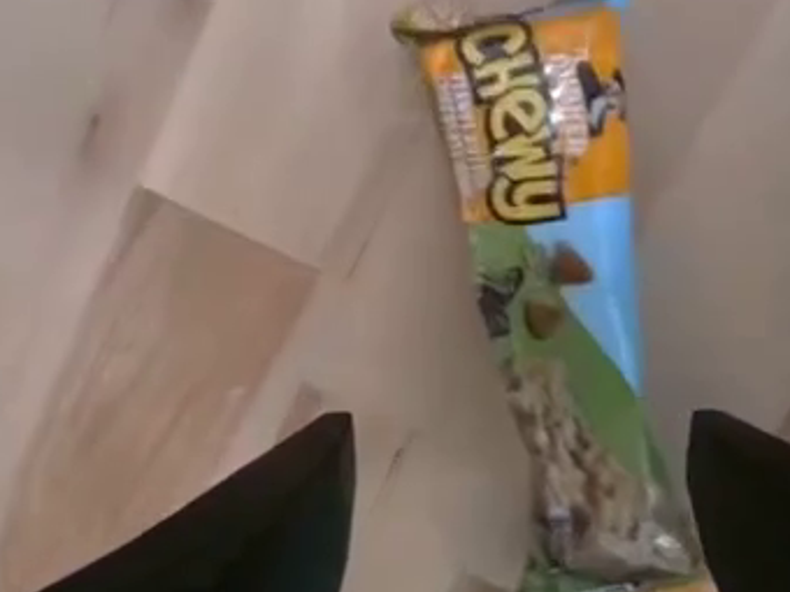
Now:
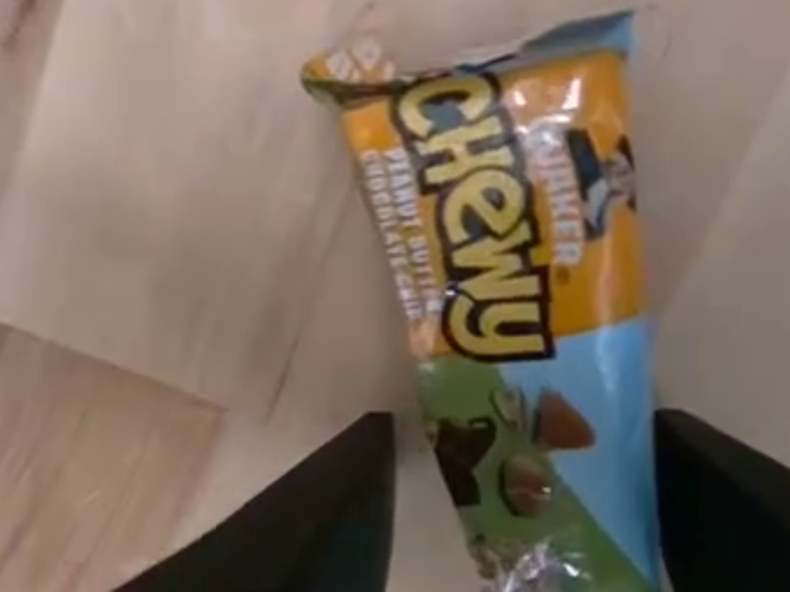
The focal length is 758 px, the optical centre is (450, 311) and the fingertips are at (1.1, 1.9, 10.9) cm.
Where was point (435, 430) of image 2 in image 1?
[479, 281]
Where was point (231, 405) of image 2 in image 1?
[323, 267]
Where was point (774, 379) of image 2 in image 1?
[732, 273]
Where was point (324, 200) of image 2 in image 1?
[402, 118]
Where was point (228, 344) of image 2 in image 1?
[324, 221]
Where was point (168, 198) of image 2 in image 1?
[287, 112]
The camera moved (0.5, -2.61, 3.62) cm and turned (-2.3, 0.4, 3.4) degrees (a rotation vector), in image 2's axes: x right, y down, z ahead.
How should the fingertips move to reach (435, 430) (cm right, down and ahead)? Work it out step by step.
In image 1: (479, 281)
Lens distortion: small
Corrected for the turn = (479, 281) rotated by (2.3, -0.4, -3.4) degrees = (471, 249)
Parallax in y = 249 - 430 = -181 px
Pixels from centre = 249 - 311 = -62 px
Depth = (focal length × move down - pixels from centre × move ahead) / parallax = (758 × (-2.61) - (-62) × 3.62) / (-181) = (-1978.38 - (-224.44)) / (-181) = -1753.94 / (-181) = 9.7 cm
Right of the camera = (x - centre x) × depth / focal length = (435 - 450) × 9.7 / 758 = -0.2 cm
Down from the camera = (y - centre y) × depth / focal length = (430 - 311) × 9.7 / 758 = 1.5 cm
Offset = (right, down, depth) - fingertips = (-0.2, 1.5, 9.7) - (1.1, 1.9, 10.9) = (-1.3, -0.4, -1.2) cm
Would the fingertips close on that exact spot? yes
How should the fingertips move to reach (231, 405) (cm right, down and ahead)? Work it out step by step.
In image 1: (323, 267)
Lens distortion: small
Corrected for the turn = (323, 267) rotated by (2.3, -0.4, -3.4) degrees = (314, 244)
Parallax in y = 244 - 405 = -161 px
Pixels from centre = 244 - 311 = -67 px
Depth = (focal length × move down - pixels from centre × move ahead) / parallax = (758 × (-2.61) - (-67) × 3.62) / (-161) = (-1978.38 - (-242.54)) / (-161) = -1735.84 / (-161) = 10.8 cm
Right of the camera = (x - centre x) × depth / focal length = (231 - 450) × 10.8 / 758 = -3.1 cm
Down from the camera = (y - centre y) × depth / focal length = (405 - 311) × 10.8 / 758 = 1.3 cm
Offset = (right, down, depth) - fingertips = (-3.1, 1.3, 10.8) - (1.1, 1.9, 10.9) = (-4.2, -0.6, -0.1) cm
Would the fingertips close on that exact spot? maybe
